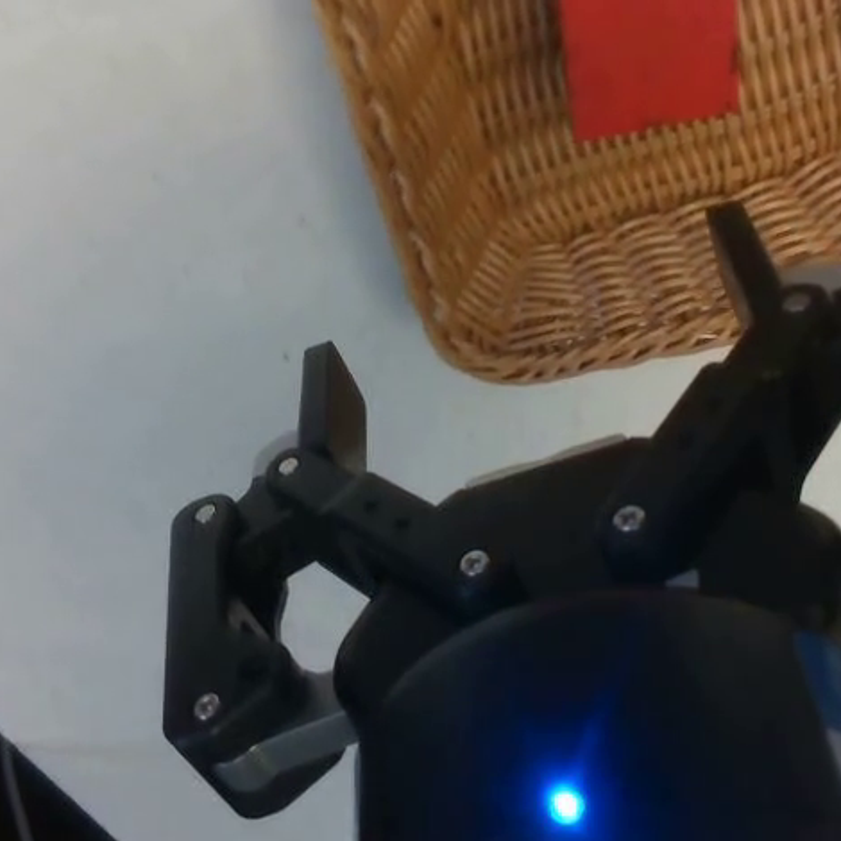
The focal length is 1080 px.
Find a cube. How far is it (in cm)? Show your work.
Position in the image: (652, 65)
Edge pixels: (566, 70), (738, 70)
Span in the image = 738 − 566 = 172 px
Actual span ≈ 5.0 cm
Depth = focal length × actual span ÷ span in the image = 1080 × 5.0 ÷ 172 = 31.4 cm
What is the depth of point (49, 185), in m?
0.43
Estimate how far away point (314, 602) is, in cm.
59.7
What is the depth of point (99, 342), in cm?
47.8
